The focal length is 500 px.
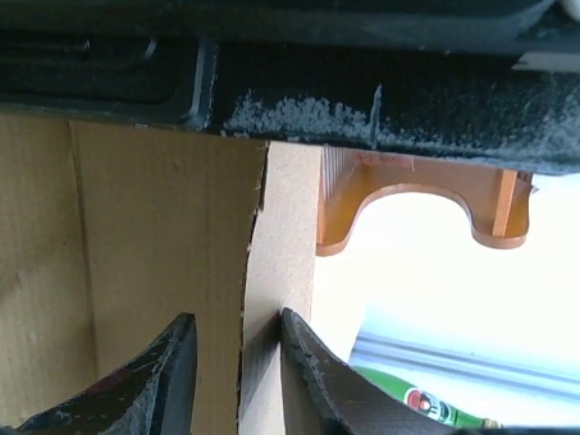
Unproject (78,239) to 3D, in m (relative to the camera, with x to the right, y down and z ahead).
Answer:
(-0.080, 0.008, 0.184)

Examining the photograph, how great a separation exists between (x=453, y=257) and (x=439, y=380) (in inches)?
7.89

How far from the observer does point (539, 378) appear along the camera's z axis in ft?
2.37

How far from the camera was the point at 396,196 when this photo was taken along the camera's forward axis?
68.0 centimetres

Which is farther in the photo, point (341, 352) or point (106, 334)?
point (341, 352)

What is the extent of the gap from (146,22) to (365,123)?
0.03m

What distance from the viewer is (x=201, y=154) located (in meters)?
0.16

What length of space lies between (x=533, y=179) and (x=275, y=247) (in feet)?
1.18

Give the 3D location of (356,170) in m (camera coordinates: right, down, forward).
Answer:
(0.064, -0.045, 0.504)

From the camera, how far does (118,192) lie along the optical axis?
0.576 ft

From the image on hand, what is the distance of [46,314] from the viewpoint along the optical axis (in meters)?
0.17

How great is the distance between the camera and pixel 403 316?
0.77 m

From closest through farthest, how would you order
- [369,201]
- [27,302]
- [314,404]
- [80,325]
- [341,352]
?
[314,404] → [27,302] → [80,325] → [369,201] → [341,352]

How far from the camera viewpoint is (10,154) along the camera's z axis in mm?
152

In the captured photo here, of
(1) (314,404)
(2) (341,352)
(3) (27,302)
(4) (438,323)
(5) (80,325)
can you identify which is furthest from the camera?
(4) (438,323)

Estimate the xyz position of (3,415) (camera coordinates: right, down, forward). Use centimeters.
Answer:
(-9.6, 6.6, 15.6)

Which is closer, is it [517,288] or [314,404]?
[314,404]

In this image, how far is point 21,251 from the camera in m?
0.16

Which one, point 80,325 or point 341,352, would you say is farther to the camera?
point 341,352

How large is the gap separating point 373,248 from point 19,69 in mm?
683

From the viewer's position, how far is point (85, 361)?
19.2 cm

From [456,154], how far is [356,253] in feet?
2.01

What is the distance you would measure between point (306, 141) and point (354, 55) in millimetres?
13
